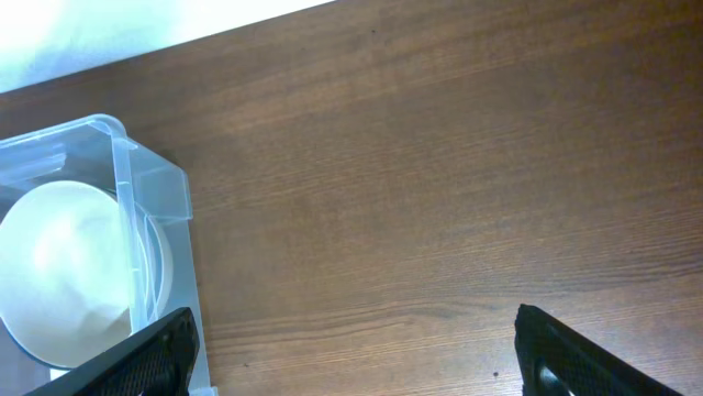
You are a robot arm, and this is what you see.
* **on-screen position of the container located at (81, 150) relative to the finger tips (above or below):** above
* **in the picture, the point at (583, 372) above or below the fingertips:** below
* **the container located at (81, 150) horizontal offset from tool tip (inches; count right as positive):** -11
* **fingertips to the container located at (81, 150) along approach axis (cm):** 29
